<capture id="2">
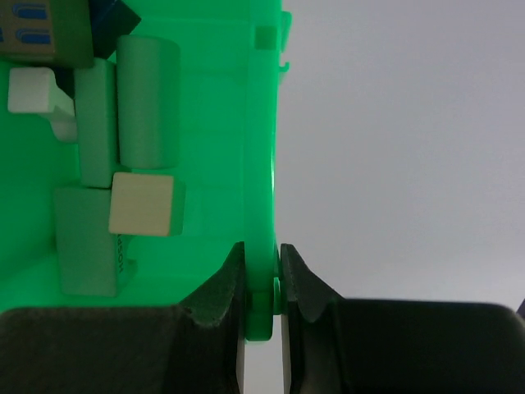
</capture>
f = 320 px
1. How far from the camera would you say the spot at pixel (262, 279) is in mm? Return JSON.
{"result_mm": 115}
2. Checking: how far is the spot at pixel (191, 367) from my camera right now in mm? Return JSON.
{"result_mm": 44}
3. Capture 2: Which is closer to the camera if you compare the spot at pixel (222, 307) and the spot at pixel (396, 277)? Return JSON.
{"result": "spot at pixel (222, 307)"}
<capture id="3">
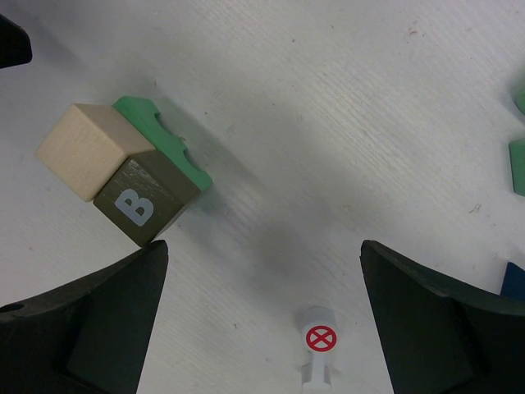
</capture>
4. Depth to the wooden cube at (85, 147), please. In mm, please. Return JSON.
{"result_mm": 130}
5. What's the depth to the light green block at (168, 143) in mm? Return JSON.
{"result_mm": 166}
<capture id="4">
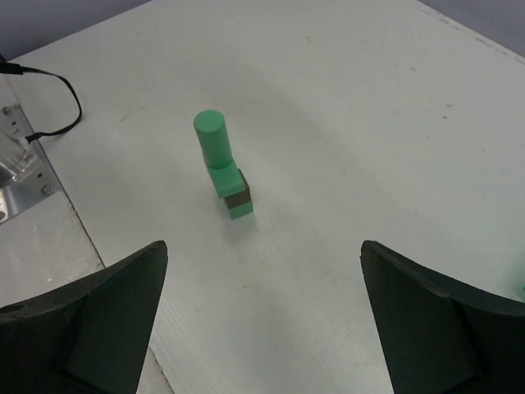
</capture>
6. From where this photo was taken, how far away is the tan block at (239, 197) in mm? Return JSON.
{"result_mm": 356}
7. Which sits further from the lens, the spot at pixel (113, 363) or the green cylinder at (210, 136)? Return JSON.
{"result": "green cylinder at (210, 136)"}
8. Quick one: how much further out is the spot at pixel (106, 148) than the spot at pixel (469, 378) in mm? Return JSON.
{"result_mm": 386}
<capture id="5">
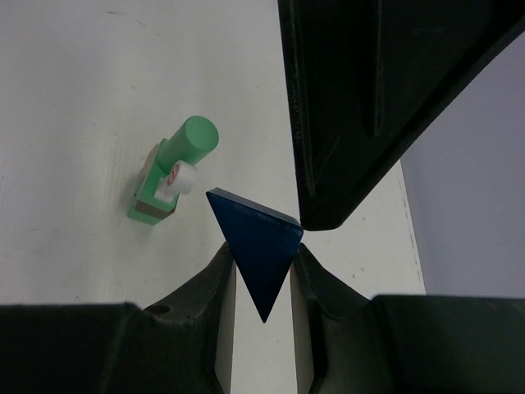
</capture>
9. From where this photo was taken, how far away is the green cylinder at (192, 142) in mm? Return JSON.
{"result_mm": 236}
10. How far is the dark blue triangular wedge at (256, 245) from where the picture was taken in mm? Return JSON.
{"result_mm": 128}
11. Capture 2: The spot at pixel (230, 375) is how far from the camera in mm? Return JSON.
{"result_mm": 65}
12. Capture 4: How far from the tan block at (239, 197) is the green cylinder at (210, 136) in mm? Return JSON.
{"result_mm": 83}
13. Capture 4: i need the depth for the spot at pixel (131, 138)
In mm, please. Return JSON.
{"result_mm": 465}
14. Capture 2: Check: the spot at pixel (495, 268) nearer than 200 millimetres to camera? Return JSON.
{"result": false}
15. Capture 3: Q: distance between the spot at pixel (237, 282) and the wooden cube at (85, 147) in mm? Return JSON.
{"result_mm": 115}
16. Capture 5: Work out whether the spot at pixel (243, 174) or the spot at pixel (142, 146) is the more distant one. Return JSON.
{"result": "spot at pixel (243, 174)"}
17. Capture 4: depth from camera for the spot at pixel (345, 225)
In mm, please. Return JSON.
{"result_mm": 387}
